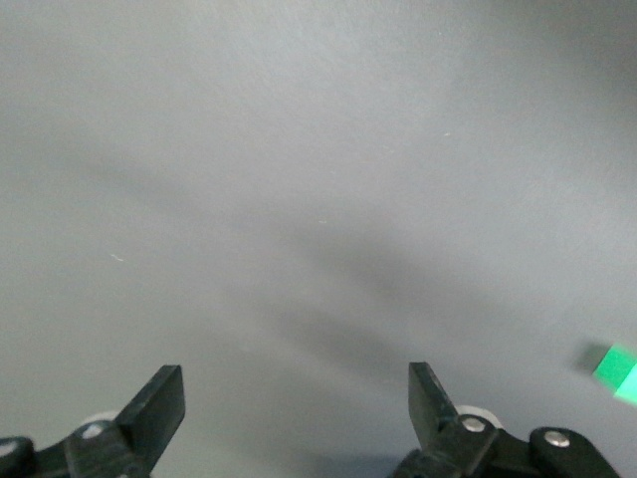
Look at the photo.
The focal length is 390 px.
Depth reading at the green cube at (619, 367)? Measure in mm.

Estimated at 388 mm.

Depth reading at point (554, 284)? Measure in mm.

Estimated at 373 mm.

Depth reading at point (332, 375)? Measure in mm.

Estimated at 406 mm.

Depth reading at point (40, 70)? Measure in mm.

Estimated at 336 mm.

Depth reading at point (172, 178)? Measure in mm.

Estimated at 360 mm.

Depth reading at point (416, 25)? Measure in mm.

Estimated at 314 mm.

